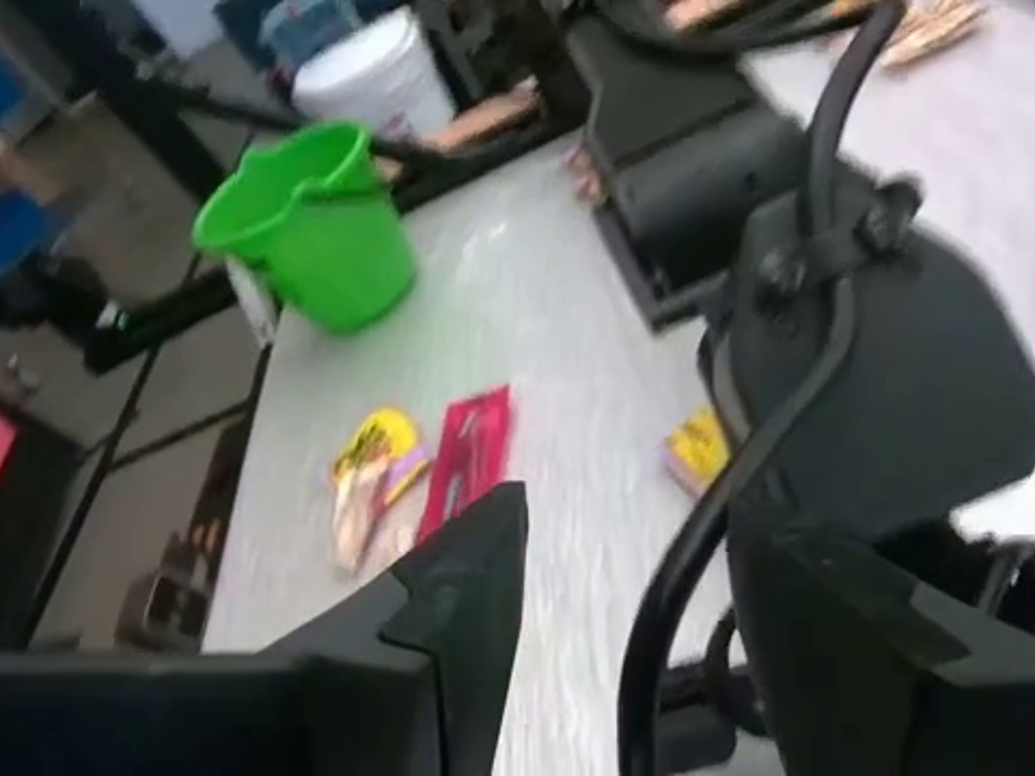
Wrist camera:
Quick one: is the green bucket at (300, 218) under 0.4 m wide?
yes
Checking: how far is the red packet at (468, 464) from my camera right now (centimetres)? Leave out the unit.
45.4
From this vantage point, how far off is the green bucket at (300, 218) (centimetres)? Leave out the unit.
52.1
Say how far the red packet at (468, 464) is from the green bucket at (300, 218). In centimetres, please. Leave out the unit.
23.2
